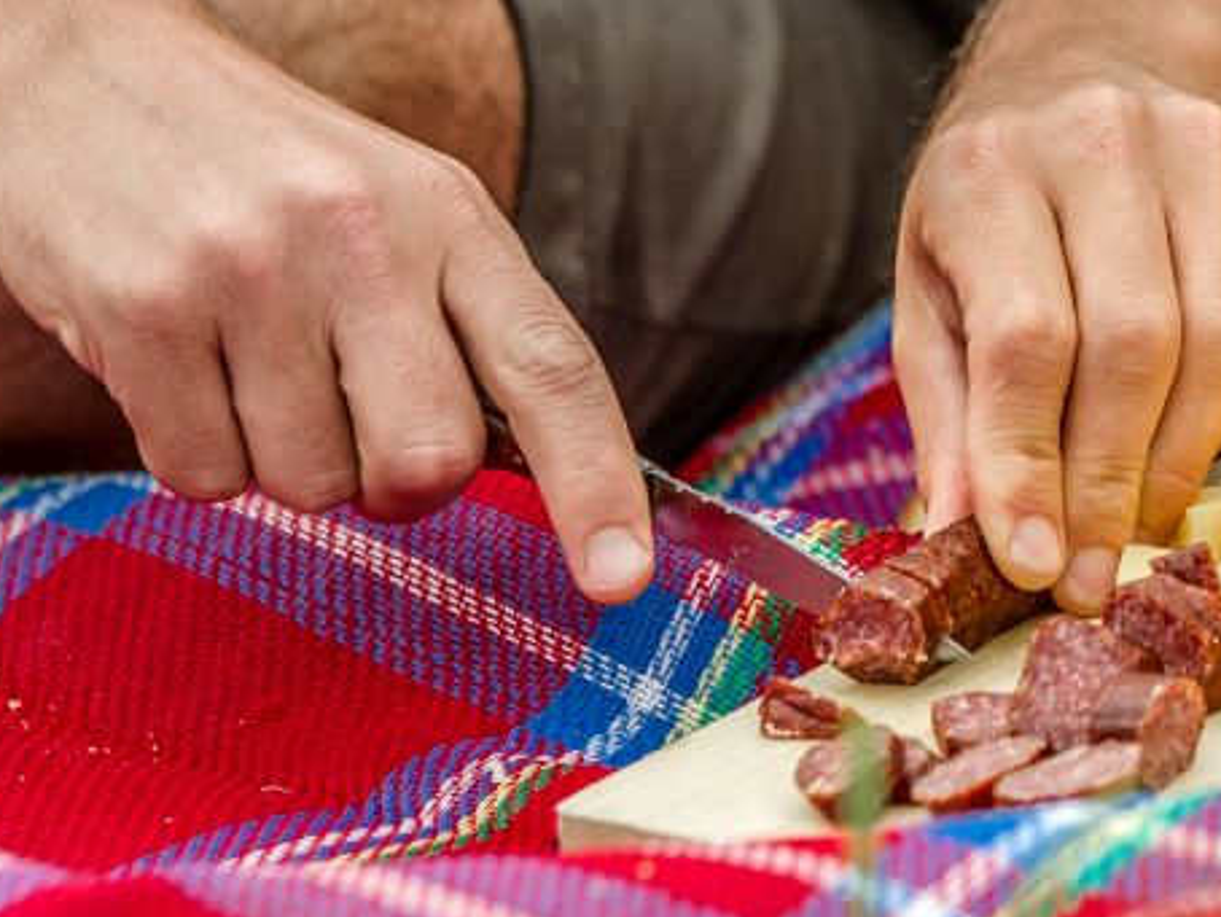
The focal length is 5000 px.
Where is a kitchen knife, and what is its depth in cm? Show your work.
Location: (708, 525)
Edge pixels: (480, 418), (843, 590)
Apparent size = sqrt((843 - 480)**2 + (590 - 418)**2) = 402 px
Real size ~ 9.2 cm
Depth = focal length * real size / apparent size = 5000 * 9.2 / 402 = 114.4 cm
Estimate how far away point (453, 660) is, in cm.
119.6
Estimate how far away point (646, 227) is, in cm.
136.3
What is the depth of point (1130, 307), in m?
1.14
